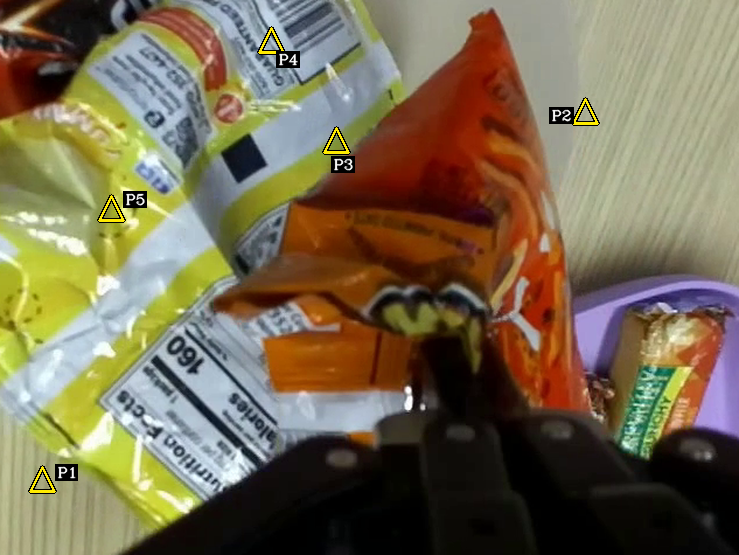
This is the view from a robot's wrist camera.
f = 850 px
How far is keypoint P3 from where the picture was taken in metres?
0.232 m

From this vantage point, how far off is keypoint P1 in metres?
0.361 m

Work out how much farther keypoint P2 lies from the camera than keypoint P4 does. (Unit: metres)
0.136 m

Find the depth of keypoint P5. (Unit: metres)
0.203 m

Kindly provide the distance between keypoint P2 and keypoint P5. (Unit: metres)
0.220 m

